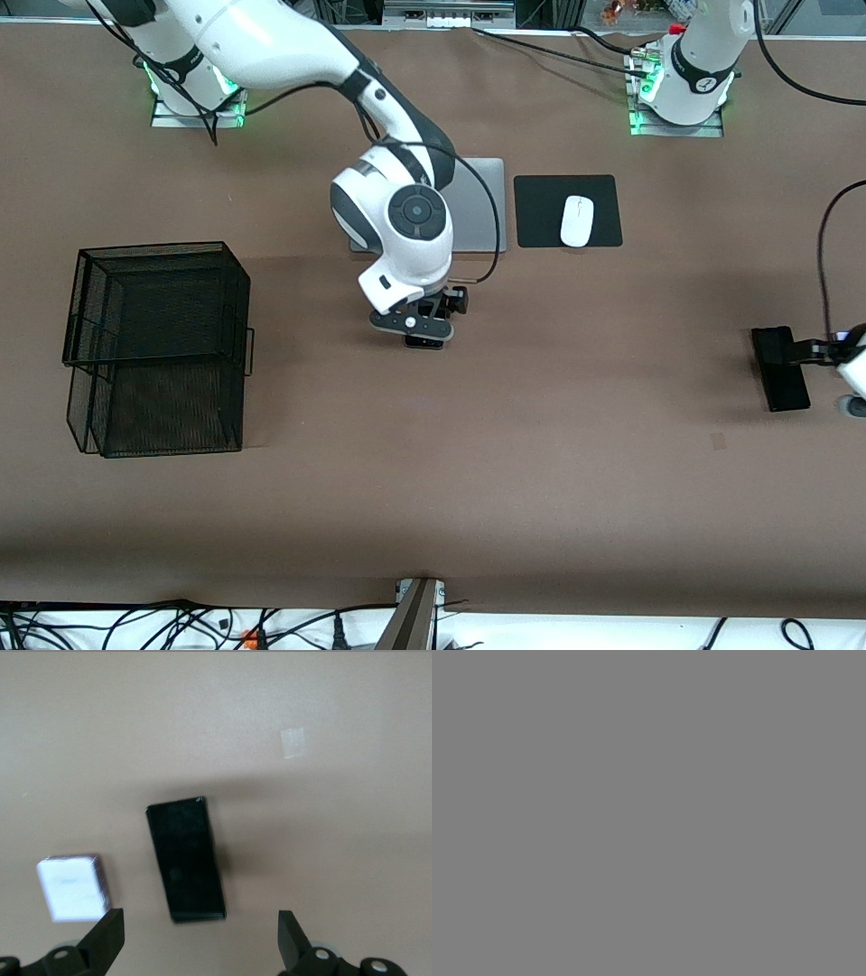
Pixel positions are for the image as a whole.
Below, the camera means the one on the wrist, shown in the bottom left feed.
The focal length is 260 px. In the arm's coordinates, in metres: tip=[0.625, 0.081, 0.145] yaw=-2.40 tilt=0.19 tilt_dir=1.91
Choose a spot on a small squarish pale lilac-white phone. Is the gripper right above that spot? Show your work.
Small squarish pale lilac-white phone: at (73, 887)
Where the gripper would land: (219, 835)
Gap right in the picture ≈ -0.187 m
Gap up in the picture ≈ -0.067 m
Picture right, in the arm's axes = (cos(yaw), sin(yaw)) = (cos(-2.40), sin(-2.40)) = (-0.737, -0.675)
Picture up, in the arm's axes = (-sin(yaw), cos(yaw)) = (0.675, -0.737)
Move = gap right × picture right + gap up × picture up = -0.187 × (-0.737, -0.675) + (-0.067) × (0.675, -0.737) = (0.093, 0.176) m
Target = tip + move = (0.625, 0.081) + (0.093, 0.176) = (0.718, 0.257) m
Distance to move = √(0.093² + 0.176²) = 0.199 m
Lined up (within 0.02 m)? 0.199 ≥ 0.02, so no
